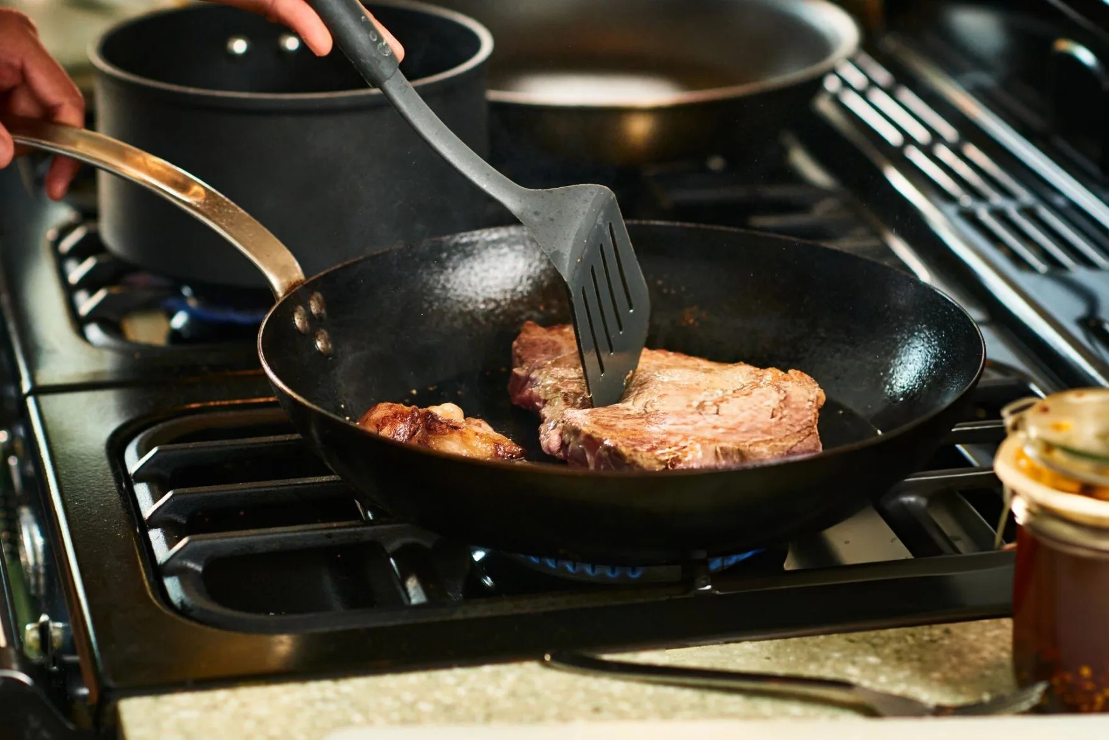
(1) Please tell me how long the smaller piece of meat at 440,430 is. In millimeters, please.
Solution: approximately 66 mm
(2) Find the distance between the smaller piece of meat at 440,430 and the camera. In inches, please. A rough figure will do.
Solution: approximately 31 in
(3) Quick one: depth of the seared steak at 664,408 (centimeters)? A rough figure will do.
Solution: approximately 81 cm
